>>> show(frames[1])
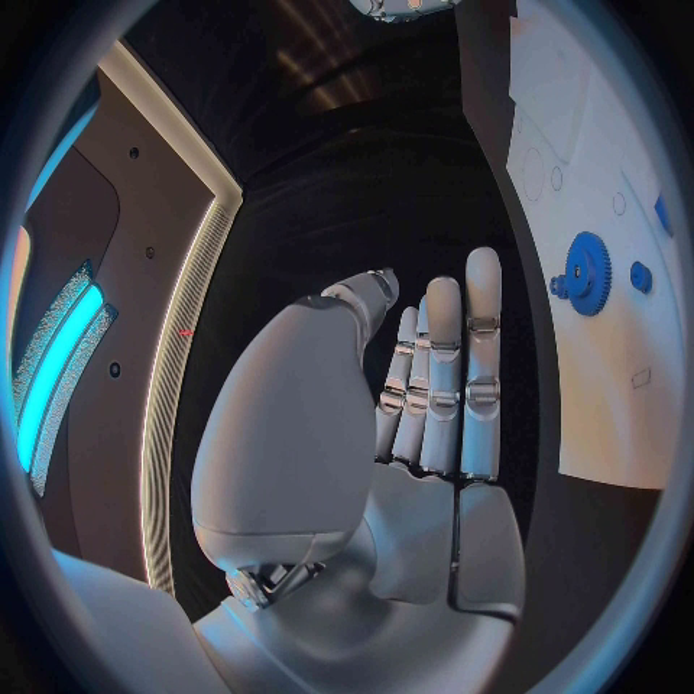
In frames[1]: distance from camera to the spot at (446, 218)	66.7 centimeters
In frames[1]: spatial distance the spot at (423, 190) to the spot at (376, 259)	36.3 centimeters
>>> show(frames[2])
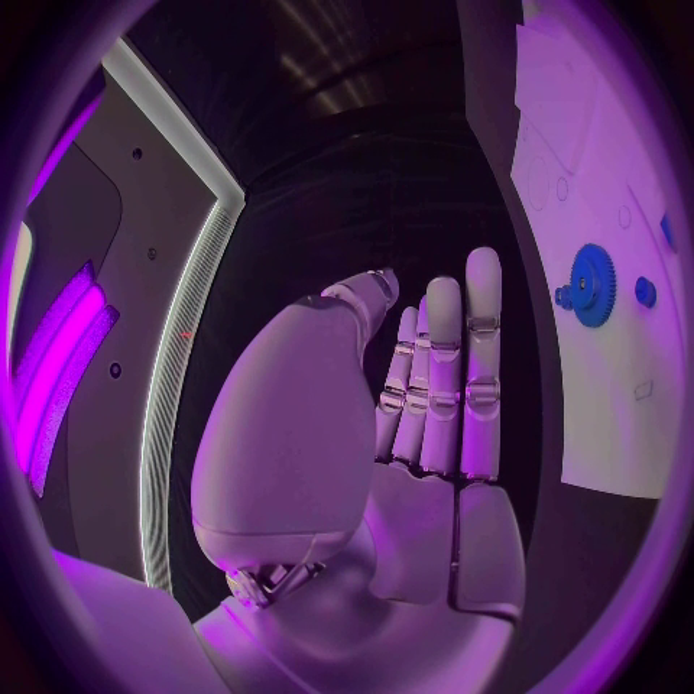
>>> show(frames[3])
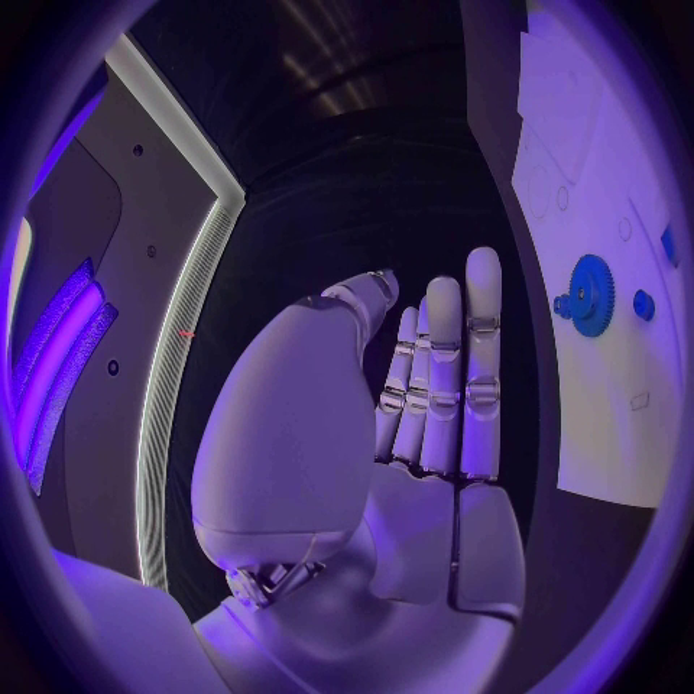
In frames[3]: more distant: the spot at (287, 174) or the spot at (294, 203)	the spot at (287, 174)
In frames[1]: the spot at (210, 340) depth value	102.8 centimeters
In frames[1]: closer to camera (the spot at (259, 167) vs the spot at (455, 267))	the spot at (455, 267)
